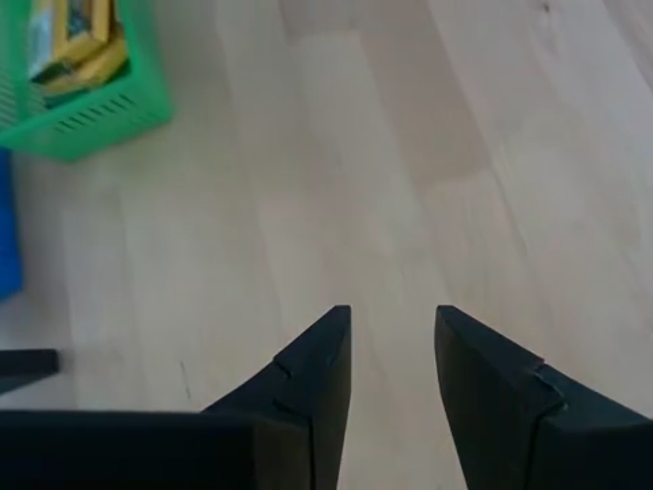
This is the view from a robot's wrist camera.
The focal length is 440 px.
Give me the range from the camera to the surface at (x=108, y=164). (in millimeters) roughly 317 millimeters
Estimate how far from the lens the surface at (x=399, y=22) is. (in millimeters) roughly 284 millimeters
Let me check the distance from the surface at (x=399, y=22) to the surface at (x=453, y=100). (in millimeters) roughly 68 millimeters
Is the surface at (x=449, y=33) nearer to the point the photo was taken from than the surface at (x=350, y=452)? no
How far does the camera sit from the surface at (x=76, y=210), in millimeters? roughly 314 millimeters
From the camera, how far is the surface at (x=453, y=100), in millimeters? roughly 261 millimeters
